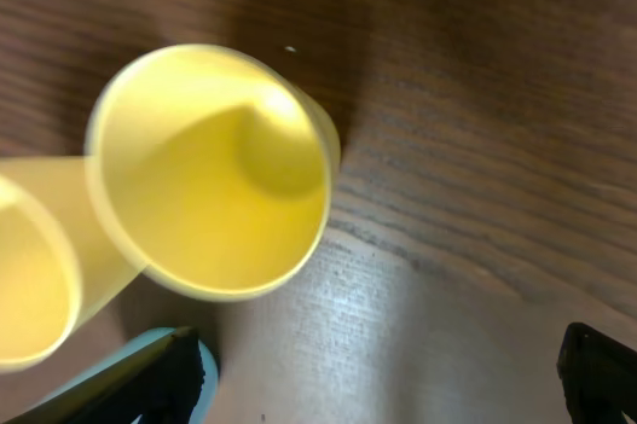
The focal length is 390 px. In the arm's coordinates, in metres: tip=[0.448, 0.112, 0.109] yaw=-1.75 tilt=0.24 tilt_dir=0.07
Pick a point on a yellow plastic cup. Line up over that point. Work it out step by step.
Yellow plastic cup: at (213, 147)
Going straight down, the gripper lands at: (384, 223)
Offset right in the picture ≈ -0.079 m
Offset up in the picture ≈ 0.041 m
Picture right, in the arm's axes = (cos(yaw), sin(yaw)) = (cos(-1.75), sin(-1.75)) = (-0.178, -0.984)
Picture up, in the arm's axes = (-sin(yaw), cos(yaw)) = (0.984, -0.178)
Move = offset right × picture right + offset up × picture up = -0.079 × (-0.178, -0.984) + 0.041 × (0.984, -0.178) = (0.054, 0.070) m
Goal = tip + move = (0.448, 0.112) + (0.054, 0.070) = (0.502, 0.182) m
Length of the move = √(0.054² + 0.070²) = 0.088 m
Lined up already (within 0.02 m)? 0.088 ≥ 0.02, so no
